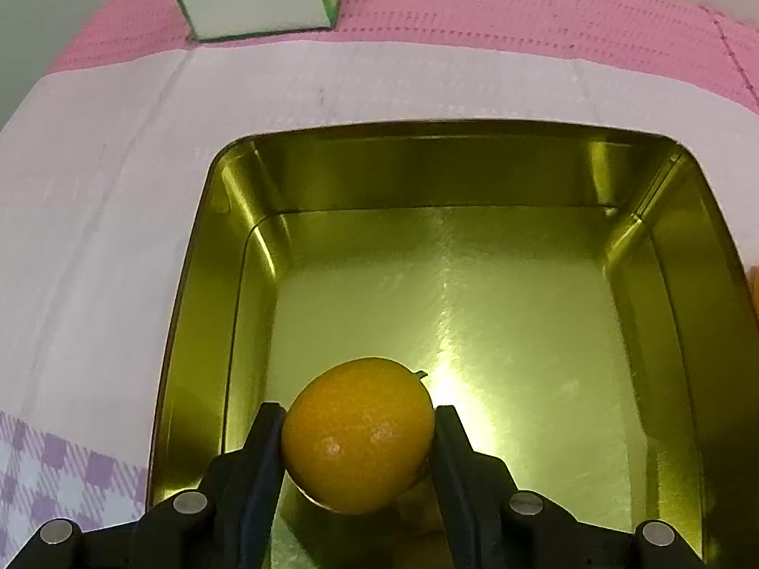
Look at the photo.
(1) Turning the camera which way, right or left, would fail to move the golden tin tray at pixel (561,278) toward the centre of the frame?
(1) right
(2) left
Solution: (2) left
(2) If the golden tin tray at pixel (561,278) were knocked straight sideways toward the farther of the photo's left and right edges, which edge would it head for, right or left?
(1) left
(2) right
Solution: (1) left
